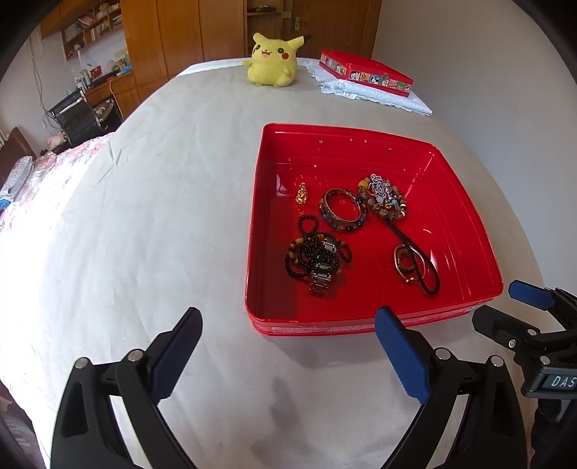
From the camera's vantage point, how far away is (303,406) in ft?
0.497

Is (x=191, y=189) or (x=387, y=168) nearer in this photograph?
(x=191, y=189)

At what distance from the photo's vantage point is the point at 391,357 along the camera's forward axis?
0.084 metres

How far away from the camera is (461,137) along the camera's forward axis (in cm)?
45.1

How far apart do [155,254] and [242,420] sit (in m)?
0.193

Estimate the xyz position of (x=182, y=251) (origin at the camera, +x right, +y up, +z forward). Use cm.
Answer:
(-11.5, -0.7, 22.0)

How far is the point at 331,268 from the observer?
7.84 inches

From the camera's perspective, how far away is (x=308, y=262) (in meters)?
0.207

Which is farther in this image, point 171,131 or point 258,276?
point 171,131

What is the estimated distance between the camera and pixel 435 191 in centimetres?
26.4

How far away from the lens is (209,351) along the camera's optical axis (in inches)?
6.74

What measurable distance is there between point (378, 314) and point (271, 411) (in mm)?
128

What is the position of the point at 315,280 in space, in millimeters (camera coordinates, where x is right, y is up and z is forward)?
(24, -32, 196)

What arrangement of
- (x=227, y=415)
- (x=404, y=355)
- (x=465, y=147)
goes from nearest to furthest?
(x=404, y=355) < (x=227, y=415) < (x=465, y=147)

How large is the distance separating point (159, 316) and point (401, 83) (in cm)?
78.6

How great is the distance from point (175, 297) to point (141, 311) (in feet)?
0.144

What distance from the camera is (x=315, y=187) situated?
0.908 ft

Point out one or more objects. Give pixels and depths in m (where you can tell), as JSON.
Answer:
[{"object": "gold pendant", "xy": [301, 193], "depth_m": 0.265}, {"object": "beaded bracelet", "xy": [343, 213]}, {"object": "metal watch", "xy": [321, 280], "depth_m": 0.196}, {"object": "red tray", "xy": [465, 231], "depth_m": 0.208}, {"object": "folded white cloth", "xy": [379, 96], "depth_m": 0.459}, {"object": "yellow Pikachu plush", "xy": [273, 60], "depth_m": 0.391}]
